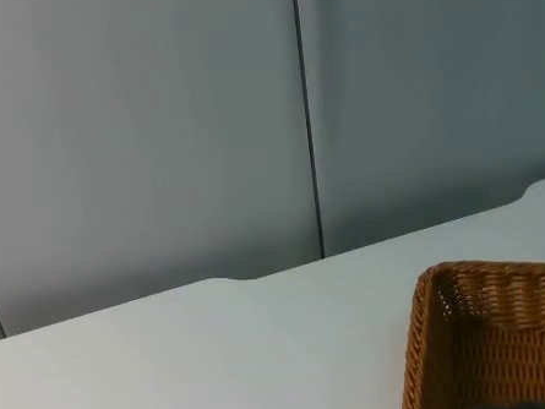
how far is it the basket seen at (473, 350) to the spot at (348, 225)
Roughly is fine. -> roughly 28 centimeters
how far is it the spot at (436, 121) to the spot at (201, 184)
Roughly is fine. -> roughly 29 centimeters
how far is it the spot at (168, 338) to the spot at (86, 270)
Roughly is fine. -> roughly 15 centimeters
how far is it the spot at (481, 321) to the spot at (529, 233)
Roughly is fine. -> roughly 20 centimeters
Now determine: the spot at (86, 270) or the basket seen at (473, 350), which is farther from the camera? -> The spot at (86, 270), by depth.
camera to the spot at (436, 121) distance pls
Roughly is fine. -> The depth is 91 centimeters.
